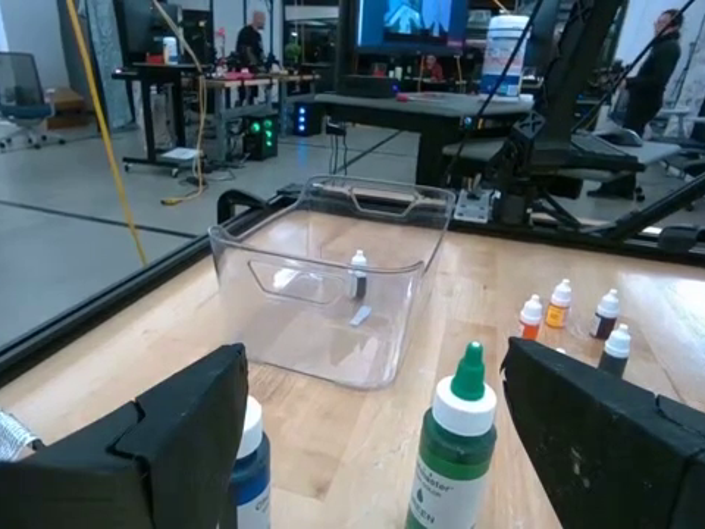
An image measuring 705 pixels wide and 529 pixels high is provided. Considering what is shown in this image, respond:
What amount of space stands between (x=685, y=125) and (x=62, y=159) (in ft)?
16.50

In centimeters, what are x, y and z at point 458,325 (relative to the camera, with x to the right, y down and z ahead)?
(10.5, 6.1, 47.9)

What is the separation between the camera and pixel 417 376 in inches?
15.54

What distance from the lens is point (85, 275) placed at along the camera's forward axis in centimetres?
220.9

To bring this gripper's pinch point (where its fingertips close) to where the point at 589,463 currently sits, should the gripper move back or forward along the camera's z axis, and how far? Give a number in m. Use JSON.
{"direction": "back", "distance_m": 0.032}

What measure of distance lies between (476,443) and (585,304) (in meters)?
0.39

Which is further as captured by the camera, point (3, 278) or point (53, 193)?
point (53, 193)

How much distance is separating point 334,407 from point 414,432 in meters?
0.06

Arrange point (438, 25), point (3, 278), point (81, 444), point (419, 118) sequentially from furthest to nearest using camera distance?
1. point (3, 278)
2. point (438, 25)
3. point (419, 118)
4. point (81, 444)

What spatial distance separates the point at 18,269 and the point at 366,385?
2490 millimetres

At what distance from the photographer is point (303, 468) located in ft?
0.97

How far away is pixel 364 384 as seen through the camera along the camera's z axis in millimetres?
368

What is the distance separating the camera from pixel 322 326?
1.147ft

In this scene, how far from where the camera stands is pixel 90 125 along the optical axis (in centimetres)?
469.3

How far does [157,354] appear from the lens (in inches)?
15.41

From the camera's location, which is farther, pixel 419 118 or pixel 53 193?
pixel 53 193

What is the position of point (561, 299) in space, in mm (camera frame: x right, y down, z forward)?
(208, 35, 484)

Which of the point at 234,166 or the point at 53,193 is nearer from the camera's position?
the point at 53,193

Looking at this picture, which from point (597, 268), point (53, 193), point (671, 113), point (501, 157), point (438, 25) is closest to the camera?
point (597, 268)

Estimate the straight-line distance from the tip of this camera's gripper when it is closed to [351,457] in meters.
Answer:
0.23

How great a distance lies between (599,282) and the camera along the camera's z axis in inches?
23.74

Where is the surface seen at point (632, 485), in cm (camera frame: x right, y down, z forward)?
(4.0, 3.2, 6.9)

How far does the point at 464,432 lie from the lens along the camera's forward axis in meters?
0.21

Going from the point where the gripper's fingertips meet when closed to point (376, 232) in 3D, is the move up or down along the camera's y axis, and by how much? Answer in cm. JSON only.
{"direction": "up", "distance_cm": 6.0}

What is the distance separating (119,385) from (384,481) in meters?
0.21

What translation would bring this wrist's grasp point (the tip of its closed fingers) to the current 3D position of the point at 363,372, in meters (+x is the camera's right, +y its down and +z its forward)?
(0.003, 0.061, 0.248)
